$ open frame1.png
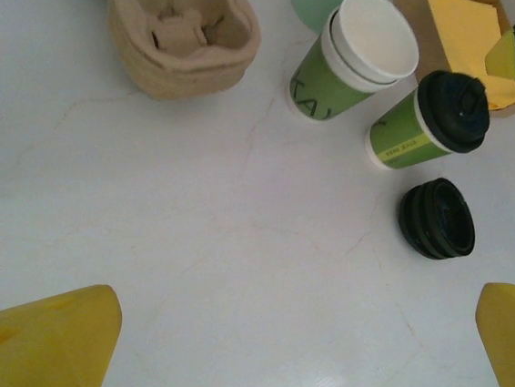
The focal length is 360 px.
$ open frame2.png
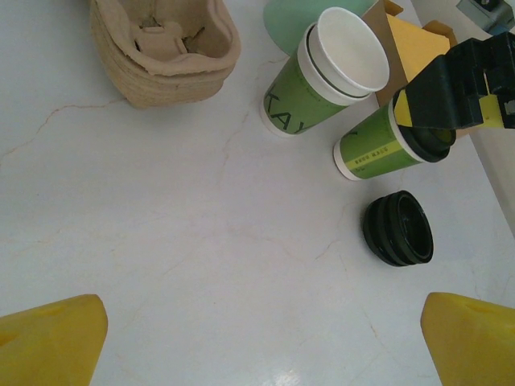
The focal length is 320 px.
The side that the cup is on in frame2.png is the right.
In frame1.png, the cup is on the right.
